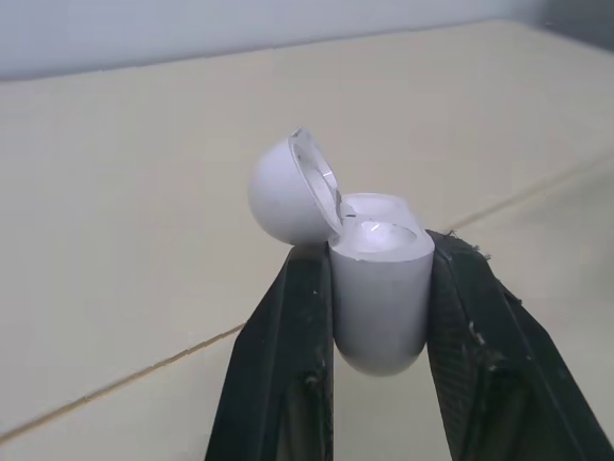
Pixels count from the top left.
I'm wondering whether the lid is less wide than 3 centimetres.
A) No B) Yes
B) Yes
